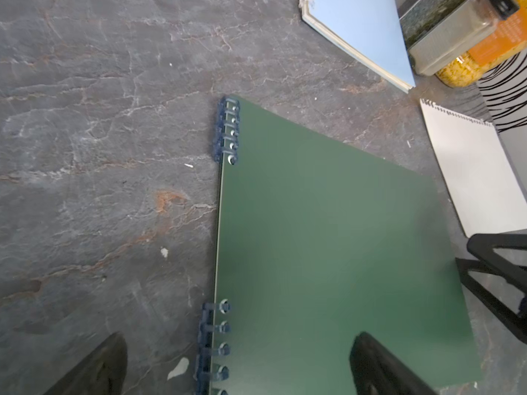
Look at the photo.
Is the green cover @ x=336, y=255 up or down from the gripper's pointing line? down
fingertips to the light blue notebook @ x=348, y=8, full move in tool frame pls 13.6 cm to the right, 14.9 cm up, 32.3 cm forward
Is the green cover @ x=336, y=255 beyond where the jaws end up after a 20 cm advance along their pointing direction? no
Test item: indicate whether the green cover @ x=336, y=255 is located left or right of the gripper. right
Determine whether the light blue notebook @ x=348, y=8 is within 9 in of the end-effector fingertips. no
